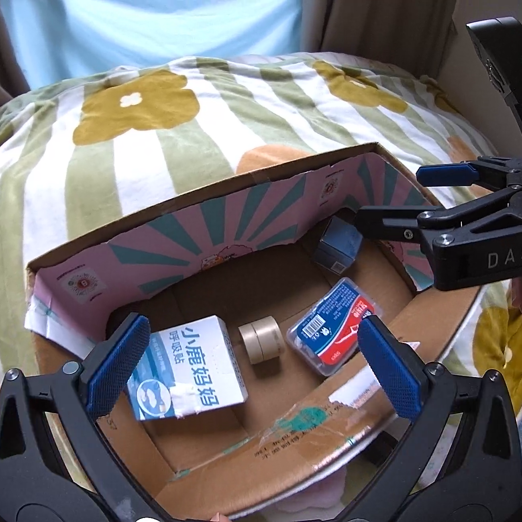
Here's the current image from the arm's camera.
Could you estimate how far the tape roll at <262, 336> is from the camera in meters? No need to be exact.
~0.18 m
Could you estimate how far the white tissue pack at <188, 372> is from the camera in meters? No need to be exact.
~0.15 m
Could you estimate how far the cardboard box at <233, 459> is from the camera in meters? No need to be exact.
~0.12 m
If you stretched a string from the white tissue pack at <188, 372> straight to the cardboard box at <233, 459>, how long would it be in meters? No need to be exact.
~0.07 m
